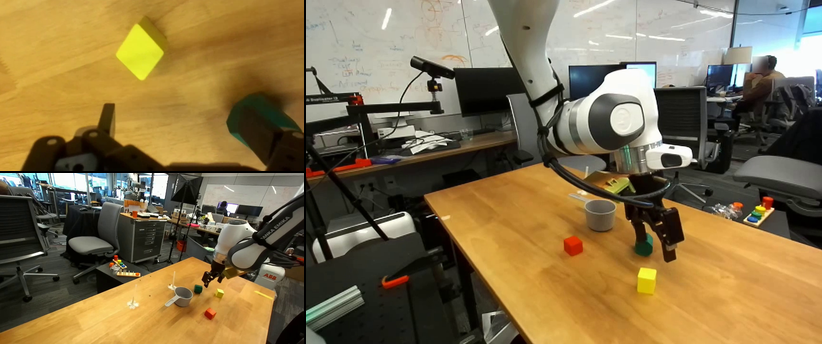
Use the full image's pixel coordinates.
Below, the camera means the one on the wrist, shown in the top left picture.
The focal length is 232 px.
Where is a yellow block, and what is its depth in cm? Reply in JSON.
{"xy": [140, 52], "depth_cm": 16.6}
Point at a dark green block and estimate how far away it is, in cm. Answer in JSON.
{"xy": [266, 107], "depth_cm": 17.5}
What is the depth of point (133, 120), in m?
0.234
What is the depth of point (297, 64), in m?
0.182
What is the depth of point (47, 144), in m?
0.104
